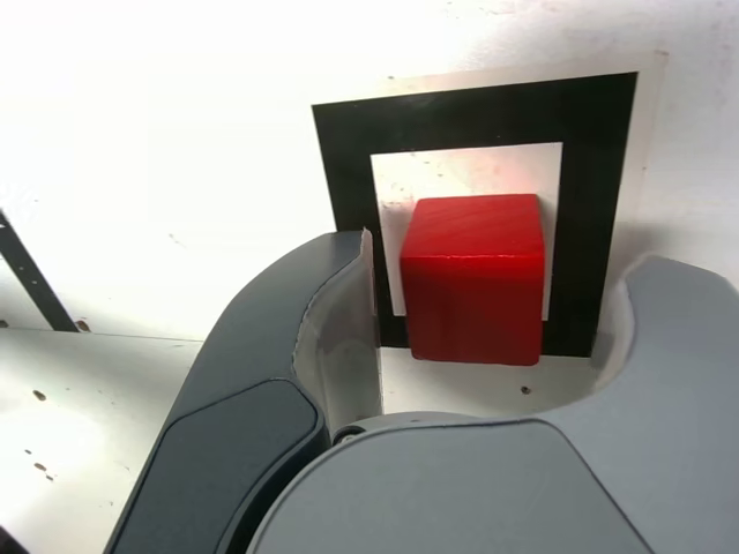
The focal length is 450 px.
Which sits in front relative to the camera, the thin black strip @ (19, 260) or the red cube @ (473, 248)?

red cube

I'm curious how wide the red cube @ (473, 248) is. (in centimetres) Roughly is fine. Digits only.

4

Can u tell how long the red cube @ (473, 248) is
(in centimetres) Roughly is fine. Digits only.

5

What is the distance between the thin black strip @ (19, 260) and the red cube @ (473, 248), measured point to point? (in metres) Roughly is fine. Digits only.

0.24

